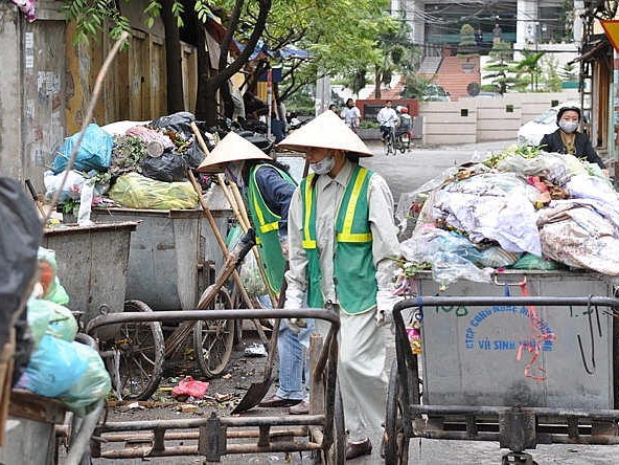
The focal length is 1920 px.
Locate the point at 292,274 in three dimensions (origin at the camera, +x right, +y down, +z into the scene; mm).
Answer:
(-92, 227, 10319)

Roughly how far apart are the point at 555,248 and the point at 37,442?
134 inches

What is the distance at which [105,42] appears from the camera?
21.7 m

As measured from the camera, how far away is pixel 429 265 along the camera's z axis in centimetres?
829

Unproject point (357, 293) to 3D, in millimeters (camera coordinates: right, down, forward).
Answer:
(247, 318, 9999)

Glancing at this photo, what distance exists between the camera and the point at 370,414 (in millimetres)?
10124

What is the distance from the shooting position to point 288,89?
61.0m

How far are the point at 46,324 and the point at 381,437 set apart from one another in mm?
5800

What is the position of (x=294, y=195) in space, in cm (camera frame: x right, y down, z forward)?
(-8, -20, 1039)

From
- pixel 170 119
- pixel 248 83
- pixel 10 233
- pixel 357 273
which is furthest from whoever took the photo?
pixel 248 83

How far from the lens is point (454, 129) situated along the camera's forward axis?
77985 mm

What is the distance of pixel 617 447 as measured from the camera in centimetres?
1086

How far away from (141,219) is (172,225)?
0.74ft

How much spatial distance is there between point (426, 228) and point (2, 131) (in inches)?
330

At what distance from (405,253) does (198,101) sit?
56.4 ft

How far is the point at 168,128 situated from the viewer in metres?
16.6

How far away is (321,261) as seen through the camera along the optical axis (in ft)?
33.3

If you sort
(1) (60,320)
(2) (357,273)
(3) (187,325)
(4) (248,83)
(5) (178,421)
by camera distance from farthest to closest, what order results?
(4) (248,83) > (3) (187,325) > (2) (357,273) > (5) (178,421) > (1) (60,320)

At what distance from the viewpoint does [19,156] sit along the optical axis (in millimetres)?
16603

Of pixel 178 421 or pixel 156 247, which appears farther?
pixel 156 247

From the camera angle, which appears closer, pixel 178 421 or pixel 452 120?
pixel 178 421

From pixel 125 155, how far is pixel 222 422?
312 inches

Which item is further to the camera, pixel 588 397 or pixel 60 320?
pixel 588 397
